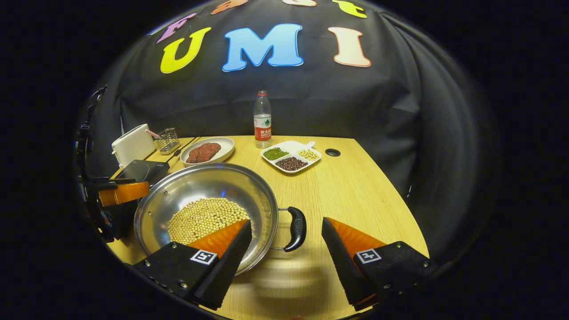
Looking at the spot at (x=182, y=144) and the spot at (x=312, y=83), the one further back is the spot at (x=182, y=144).
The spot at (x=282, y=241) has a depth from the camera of 20.3 centimetres.
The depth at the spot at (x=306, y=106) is 53.1 centimetres.
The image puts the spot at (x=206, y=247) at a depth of 8.0 centimetres.
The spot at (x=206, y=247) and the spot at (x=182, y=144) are 66.1 centimetres apart.
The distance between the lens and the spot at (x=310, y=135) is 60.2 centimetres.
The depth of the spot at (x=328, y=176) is 35.9 centimetres.
